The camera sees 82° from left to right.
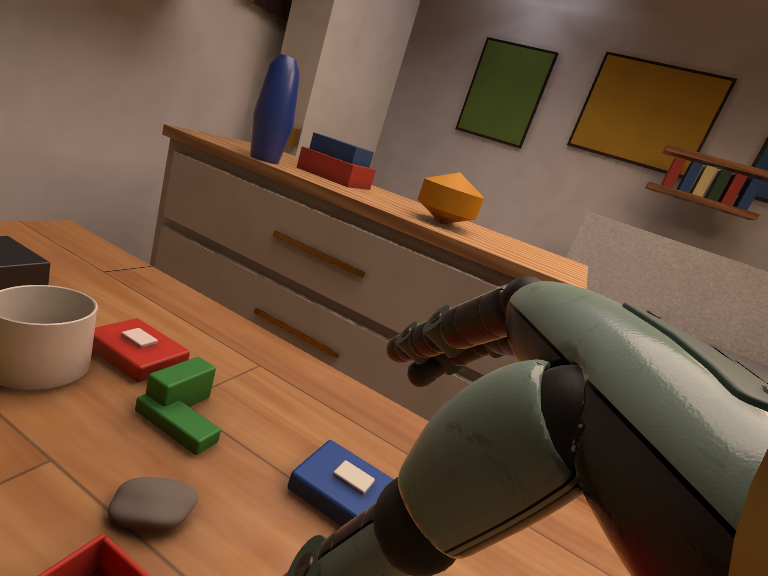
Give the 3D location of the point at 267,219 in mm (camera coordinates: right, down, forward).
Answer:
(-393, -231, 1486)

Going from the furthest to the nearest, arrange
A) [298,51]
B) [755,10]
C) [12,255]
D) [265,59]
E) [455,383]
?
[755,10], [265,59], [298,51], [455,383], [12,255]

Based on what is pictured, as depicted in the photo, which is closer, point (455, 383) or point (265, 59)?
point (455, 383)

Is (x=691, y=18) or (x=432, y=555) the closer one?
(x=432, y=555)

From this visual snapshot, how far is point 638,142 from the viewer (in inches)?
128.02

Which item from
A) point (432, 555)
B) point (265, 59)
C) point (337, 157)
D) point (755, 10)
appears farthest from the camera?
point (755, 10)

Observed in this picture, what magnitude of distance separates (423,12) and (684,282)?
2.99 m

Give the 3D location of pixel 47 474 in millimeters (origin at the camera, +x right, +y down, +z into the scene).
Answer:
(-272, 151, 357)

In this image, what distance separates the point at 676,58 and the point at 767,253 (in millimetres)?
1504

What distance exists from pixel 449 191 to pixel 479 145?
270.0 centimetres

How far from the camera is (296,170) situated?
5.104 ft

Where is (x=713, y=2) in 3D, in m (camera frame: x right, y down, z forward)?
(2.228, -1.930, 2.982)

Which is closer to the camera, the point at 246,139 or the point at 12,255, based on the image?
the point at 12,255

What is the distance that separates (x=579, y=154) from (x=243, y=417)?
3.61 m

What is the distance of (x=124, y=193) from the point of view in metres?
2.22

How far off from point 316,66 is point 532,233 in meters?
2.19

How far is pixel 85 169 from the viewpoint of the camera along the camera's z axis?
2.01m

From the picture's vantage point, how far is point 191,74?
2.28m

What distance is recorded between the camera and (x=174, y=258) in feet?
5.58

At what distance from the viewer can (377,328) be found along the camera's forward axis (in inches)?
54.74

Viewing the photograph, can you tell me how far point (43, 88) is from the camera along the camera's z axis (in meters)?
1.75

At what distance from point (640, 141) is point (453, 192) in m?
2.69

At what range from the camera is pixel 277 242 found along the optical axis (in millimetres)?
1483
